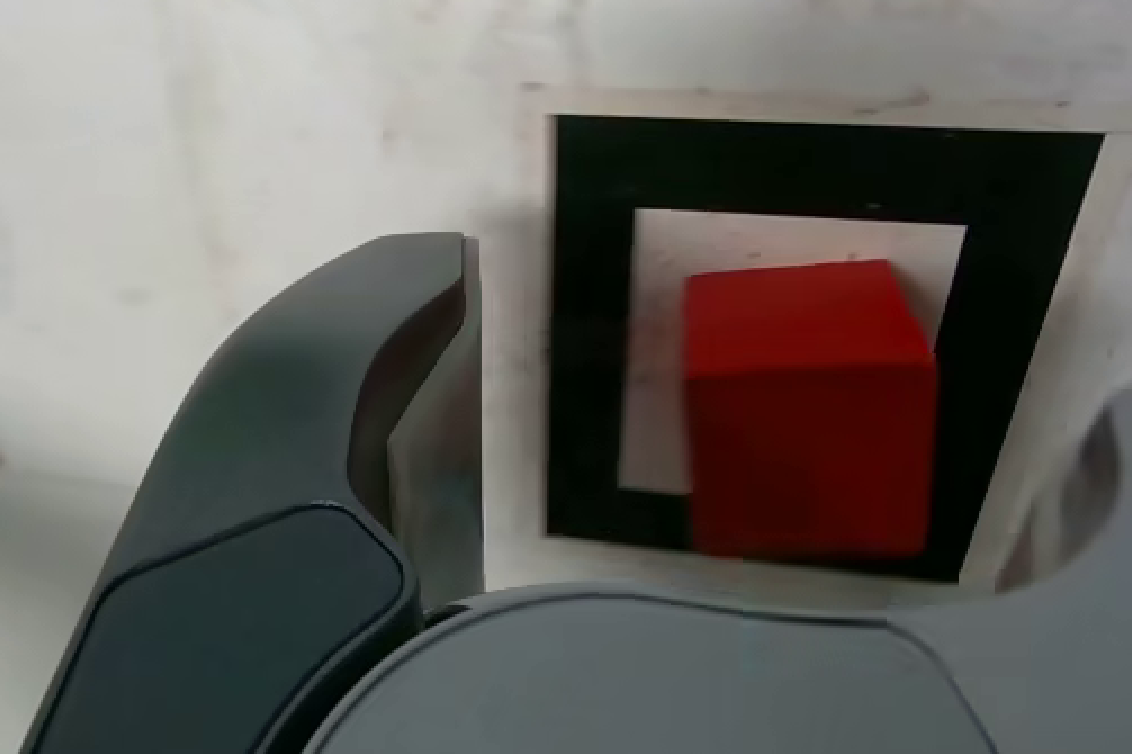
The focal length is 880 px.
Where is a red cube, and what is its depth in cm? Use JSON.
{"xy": [806, 358], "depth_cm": 14.2}
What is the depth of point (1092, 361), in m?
0.166
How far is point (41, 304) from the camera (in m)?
0.221
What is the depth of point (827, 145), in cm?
15.8
